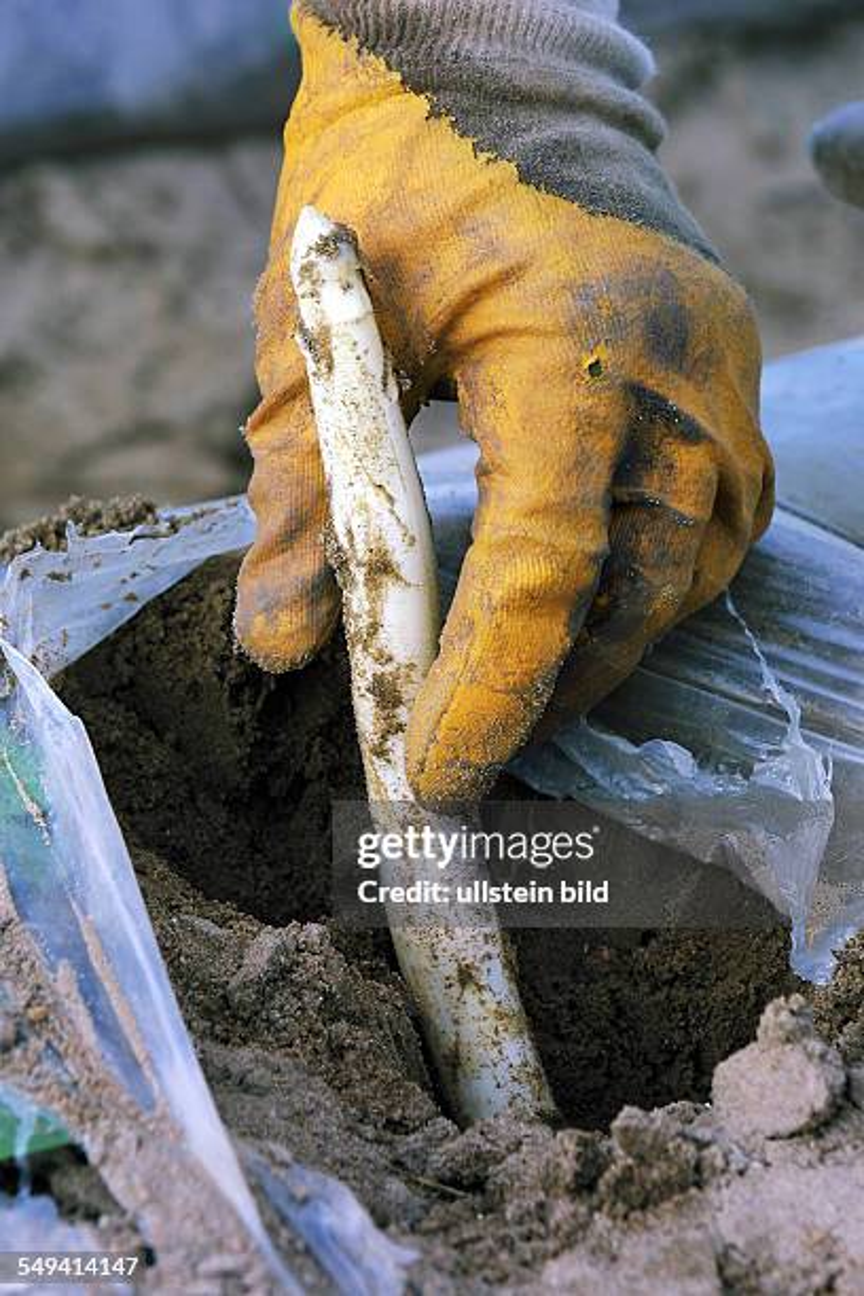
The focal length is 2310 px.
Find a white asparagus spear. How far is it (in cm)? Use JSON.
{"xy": [394, 672], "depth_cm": 50.3}
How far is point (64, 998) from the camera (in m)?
0.431
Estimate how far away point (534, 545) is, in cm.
48.0
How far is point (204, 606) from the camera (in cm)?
57.3
